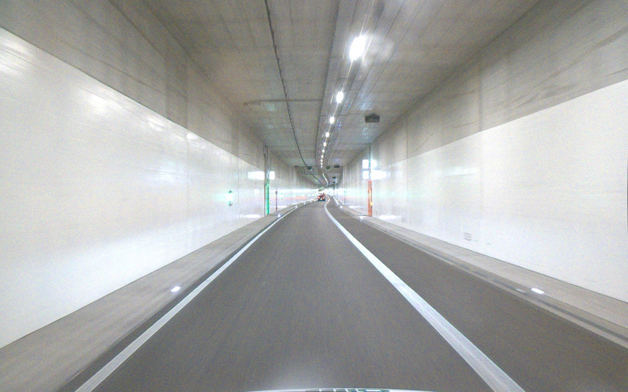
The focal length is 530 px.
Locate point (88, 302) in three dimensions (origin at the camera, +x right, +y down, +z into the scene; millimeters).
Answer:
(-3126, 1424, 7148)

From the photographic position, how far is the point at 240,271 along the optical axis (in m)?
11.0

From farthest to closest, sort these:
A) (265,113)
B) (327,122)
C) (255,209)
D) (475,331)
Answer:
1. (255,209)
2. (327,122)
3. (265,113)
4. (475,331)

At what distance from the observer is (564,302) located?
315 inches

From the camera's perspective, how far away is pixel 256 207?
31302 millimetres

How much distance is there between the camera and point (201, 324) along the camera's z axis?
6.48 m

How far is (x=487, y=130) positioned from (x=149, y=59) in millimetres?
8056

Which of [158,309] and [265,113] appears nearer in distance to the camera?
[158,309]

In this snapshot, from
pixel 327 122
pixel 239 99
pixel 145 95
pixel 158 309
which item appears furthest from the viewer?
pixel 327 122

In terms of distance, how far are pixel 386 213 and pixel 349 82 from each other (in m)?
13.9

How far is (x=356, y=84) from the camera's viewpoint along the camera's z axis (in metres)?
16.3

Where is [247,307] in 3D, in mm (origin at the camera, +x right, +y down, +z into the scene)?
(-1007, 1539, 7420)

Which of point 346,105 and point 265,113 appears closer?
point 346,105

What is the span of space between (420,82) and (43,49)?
1273 centimetres

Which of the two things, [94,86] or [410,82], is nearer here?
[94,86]

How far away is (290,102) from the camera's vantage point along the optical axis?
20.2 metres

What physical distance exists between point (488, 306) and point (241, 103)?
1444 centimetres

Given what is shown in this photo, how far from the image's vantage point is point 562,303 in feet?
25.6

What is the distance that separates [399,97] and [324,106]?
2891 millimetres

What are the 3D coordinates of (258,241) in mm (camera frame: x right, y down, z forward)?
(-2107, 1601, 18336)

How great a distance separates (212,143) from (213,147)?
0.21 meters

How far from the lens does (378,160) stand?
33208 millimetres

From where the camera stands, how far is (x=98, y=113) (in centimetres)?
761
